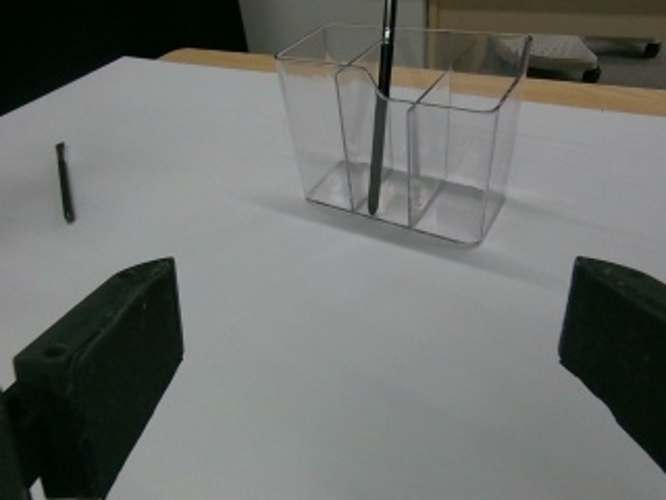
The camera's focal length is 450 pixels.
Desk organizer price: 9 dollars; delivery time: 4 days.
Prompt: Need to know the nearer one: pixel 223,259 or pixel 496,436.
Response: pixel 496,436

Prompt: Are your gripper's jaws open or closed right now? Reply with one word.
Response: Open

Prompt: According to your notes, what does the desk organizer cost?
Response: 9 dollars

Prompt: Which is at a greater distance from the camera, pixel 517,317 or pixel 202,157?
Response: pixel 202,157

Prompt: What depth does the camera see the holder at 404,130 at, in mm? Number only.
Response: 237

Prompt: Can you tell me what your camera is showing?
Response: Your two dark gripper jaws are in front of a white-covered table with a clear divided holder containing a thin dark stick-like item, and another small dark stick-like item lies on the left.

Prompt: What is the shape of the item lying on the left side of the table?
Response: Thin and straight, like a stick

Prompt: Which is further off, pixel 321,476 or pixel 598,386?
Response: pixel 321,476

